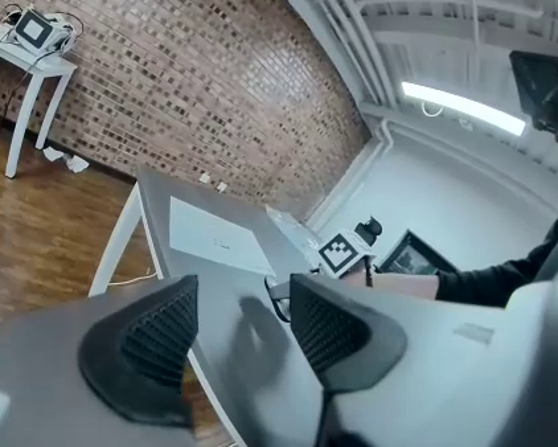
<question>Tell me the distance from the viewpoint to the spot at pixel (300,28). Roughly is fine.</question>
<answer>Somewhere near 145 centimeters.</answer>
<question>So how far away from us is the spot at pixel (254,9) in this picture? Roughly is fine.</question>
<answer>Looks like 112 centimeters.</answer>
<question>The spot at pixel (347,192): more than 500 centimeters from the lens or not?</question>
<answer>No.</answer>
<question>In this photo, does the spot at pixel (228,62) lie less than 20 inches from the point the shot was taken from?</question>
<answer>No.</answer>
